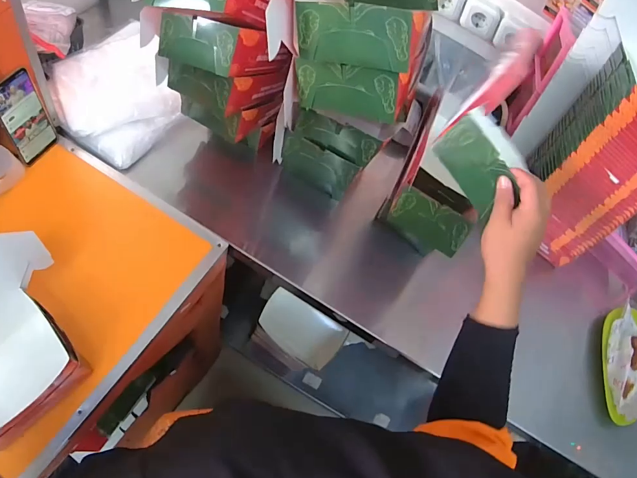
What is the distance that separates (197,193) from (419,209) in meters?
0.45

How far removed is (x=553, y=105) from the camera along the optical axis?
0.57 metres

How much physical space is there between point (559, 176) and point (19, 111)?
0.86 m

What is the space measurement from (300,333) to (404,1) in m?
0.66

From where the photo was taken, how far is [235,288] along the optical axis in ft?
4.11

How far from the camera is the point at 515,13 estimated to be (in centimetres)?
72.7

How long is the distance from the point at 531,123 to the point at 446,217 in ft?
0.98

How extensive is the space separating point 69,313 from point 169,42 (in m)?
0.38

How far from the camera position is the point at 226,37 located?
1.273ft

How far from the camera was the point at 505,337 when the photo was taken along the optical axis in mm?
854

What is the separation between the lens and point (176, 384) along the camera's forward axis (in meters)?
1.09

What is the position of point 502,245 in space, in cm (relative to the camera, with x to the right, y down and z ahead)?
(18.4, 0.8, 36.4)

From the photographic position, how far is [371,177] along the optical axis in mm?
676

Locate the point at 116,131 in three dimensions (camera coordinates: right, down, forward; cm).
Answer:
(-32.5, -18.0, 57.8)

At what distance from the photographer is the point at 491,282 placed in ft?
1.25

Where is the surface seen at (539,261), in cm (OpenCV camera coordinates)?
(47.3, 4.9, 74.2)

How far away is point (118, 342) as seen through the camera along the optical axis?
443 millimetres
